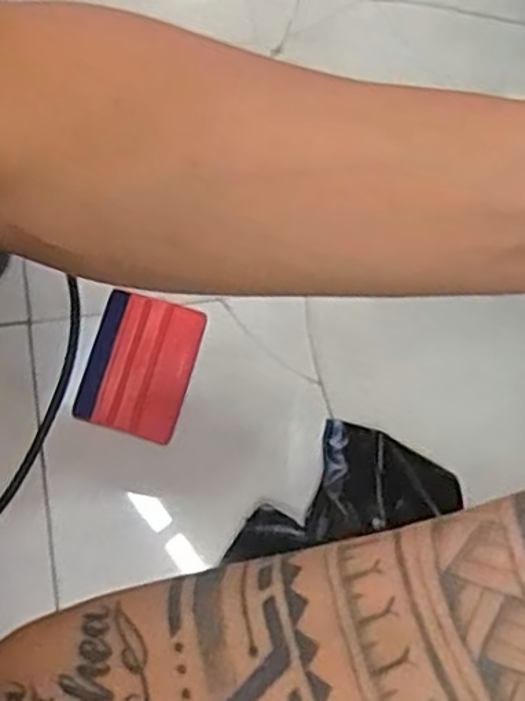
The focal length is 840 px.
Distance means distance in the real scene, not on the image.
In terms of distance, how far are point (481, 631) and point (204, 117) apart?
15.4 cm

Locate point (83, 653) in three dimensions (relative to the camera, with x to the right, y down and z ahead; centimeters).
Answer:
(-5.0, 8.4, 22.5)

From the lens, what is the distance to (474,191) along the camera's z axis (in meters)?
0.23

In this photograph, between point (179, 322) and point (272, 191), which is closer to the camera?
point (272, 191)

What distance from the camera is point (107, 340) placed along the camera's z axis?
1.919 ft

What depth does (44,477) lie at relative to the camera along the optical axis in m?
0.56

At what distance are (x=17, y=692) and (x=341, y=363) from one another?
0.42m

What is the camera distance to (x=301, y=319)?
612mm

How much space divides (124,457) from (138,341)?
82 millimetres

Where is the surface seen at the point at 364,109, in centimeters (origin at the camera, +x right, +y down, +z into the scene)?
(2.8, -6.7, 24.2)

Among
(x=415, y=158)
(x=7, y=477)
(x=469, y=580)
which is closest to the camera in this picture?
(x=469, y=580)

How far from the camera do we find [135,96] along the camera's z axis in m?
0.24

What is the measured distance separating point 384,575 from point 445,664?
0.03m

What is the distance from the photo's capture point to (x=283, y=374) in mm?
600

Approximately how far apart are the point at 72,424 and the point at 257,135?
373 millimetres

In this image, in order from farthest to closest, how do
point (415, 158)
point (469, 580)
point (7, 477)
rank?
point (7, 477) > point (415, 158) > point (469, 580)

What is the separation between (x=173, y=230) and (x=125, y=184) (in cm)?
2.0

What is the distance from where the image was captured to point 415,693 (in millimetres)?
197

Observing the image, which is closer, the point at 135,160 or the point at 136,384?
the point at 135,160

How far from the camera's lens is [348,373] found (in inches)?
24.28

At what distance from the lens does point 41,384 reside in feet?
1.90

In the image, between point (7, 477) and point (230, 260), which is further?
point (7, 477)

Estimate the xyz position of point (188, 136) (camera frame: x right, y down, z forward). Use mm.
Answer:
(-22, -62, 243)
